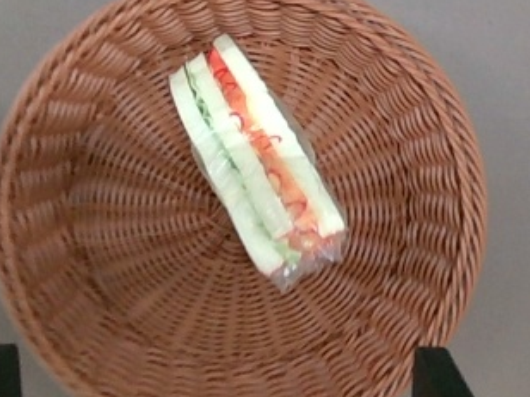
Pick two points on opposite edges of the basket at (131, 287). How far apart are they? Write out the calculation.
Real span ≈ 28.9 cm
Opposite edges: (62, 384), (408, 38)
Span in pixels = √((408 - 62)² + (384 - 38)²) = 489 px
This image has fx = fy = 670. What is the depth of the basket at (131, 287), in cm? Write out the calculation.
Depth = focal length · real span / span in pixels = 670 · 28.9 / 489 = 39.6 cm
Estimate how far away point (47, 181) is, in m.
0.41
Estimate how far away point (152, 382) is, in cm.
42.6
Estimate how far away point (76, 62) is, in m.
0.38
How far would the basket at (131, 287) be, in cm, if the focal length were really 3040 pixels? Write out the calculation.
Depth = focal length · real span / span in pixels = 3040 · 28.9 / 489 = 179.7 cm
